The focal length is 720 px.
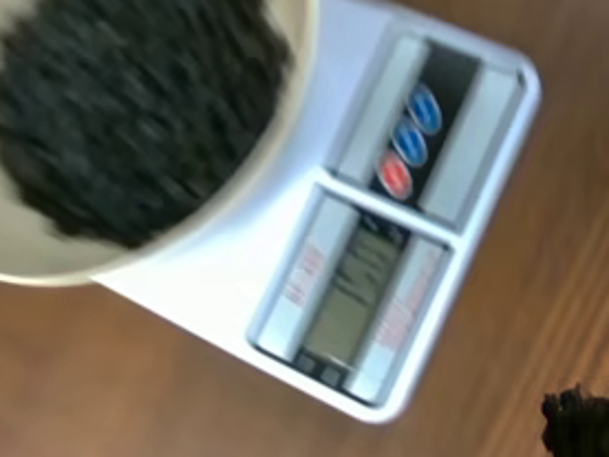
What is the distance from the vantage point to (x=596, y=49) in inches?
11.55

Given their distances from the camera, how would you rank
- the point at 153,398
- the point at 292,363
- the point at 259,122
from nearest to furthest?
the point at 259,122, the point at 292,363, the point at 153,398

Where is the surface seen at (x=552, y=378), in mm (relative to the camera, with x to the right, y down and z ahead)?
(91, 55, 280)

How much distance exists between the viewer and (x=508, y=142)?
278 millimetres

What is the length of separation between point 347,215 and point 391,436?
0.087m

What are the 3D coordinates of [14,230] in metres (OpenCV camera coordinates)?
(-0.107, 0.001, 0.256)

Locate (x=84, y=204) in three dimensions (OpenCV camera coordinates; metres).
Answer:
(-0.083, -0.009, 0.264)

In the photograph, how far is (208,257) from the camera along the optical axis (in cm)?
28.3

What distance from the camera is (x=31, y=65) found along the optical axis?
272 millimetres

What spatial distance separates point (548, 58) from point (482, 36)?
0.028 meters

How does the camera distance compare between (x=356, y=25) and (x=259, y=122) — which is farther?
(x=356, y=25)

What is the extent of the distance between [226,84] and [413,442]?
153mm

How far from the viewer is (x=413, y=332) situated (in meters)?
0.274

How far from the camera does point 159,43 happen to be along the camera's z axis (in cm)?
26.1

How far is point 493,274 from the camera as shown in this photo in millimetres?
288

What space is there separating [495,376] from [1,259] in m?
0.185

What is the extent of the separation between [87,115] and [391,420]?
0.165 meters

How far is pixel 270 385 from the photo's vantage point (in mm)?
296

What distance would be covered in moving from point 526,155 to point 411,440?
12.0cm

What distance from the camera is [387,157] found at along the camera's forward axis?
0.920 ft

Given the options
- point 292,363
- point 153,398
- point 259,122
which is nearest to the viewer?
point 259,122

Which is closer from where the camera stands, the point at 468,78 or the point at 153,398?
the point at 468,78
